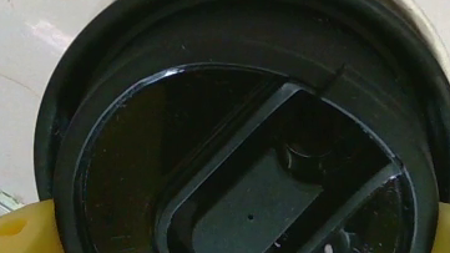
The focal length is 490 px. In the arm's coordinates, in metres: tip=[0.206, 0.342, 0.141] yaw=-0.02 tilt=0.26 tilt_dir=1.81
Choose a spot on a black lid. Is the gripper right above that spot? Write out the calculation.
Black lid: pixel (251, 127)
Spot straight below the gripper: (246, 233)
Error right in the image ≈ 0.002 m
Error up in the image ≈ 0.023 m
Image right, in the arm's axes = (cos(yaw), sin(yaw)) = (cos(-0.02), sin(-0.02)) = (1.000, -0.020)
Image up, in the arm's axes = (-sin(yaw), cos(yaw)) = (0.020, 1.000)
Move = error right × image right + error up × image up = 0.002 × (1.000, -0.020) + 0.023 × (0.020, 1.000) = (0.002, 0.023) m
New position = tip + move = (0.206, 0.342) + (0.002, 0.023) = (0.208, 0.365) m
Length of the move = √(0.002² + 0.023²) = 0.023 m
Lined up (within 0.02 m)? 0.023 ≥ 0.02, so no
